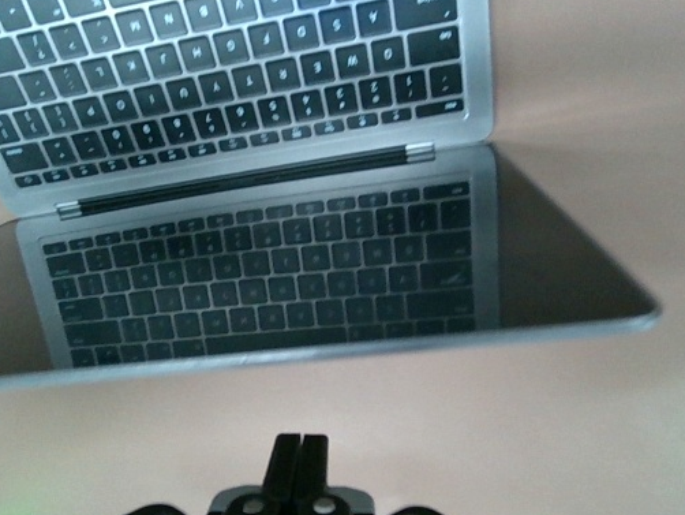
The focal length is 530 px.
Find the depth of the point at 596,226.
32.9cm
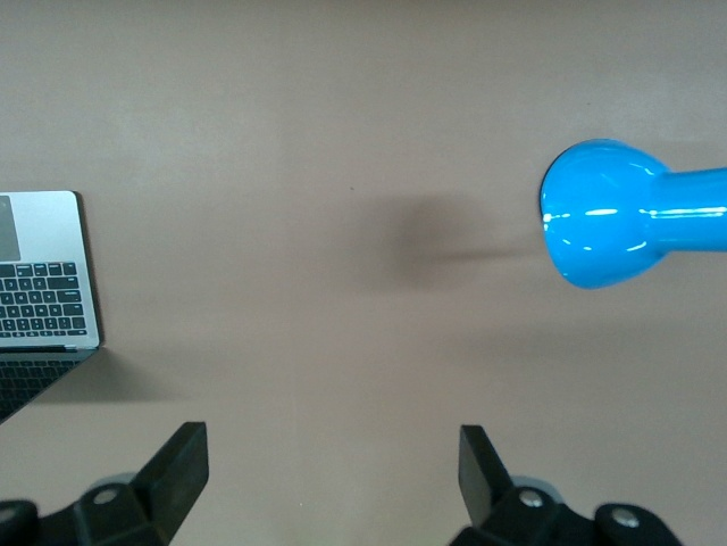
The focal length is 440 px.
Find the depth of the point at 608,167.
32.2cm
